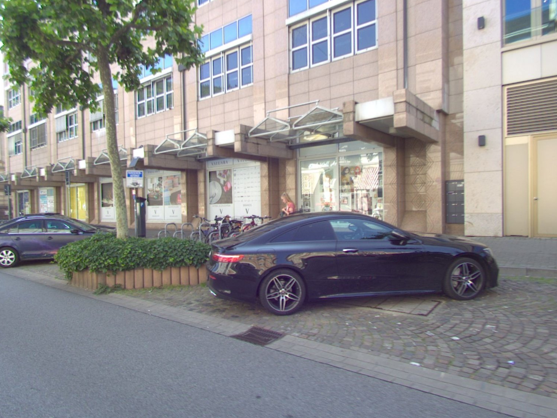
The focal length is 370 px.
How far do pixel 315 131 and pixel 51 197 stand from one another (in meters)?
26.0

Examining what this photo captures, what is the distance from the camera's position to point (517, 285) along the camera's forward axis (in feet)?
21.8

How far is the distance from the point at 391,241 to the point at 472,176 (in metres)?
7.20

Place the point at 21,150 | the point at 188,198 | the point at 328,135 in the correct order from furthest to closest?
the point at 21,150 > the point at 188,198 > the point at 328,135

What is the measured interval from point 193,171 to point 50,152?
1622 centimetres

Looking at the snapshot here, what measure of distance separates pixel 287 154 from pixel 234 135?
2.69m

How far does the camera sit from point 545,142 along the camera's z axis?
10672mm

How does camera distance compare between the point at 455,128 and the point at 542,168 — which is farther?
the point at 455,128

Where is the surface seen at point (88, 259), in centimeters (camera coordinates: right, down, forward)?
(-384, 98, 712)

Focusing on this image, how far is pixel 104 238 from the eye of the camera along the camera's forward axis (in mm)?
9095

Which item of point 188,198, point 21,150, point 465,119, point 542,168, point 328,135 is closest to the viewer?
point 542,168

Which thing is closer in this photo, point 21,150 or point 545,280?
point 545,280

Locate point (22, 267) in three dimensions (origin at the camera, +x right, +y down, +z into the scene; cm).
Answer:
(-799, 176, 1080)

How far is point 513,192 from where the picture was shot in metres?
11.1

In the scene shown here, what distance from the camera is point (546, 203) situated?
10689 millimetres

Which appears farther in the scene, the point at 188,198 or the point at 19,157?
the point at 19,157

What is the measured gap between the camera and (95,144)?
78.0 ft

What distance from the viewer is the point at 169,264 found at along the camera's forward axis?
23.9 ft

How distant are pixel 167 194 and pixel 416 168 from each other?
13009 mm

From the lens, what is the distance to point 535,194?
35.4 ft

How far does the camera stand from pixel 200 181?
18.3 m

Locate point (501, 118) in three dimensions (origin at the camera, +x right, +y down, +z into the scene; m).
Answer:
(6.22, -2.48, 11.02)

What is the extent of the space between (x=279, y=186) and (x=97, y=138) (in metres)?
14.5
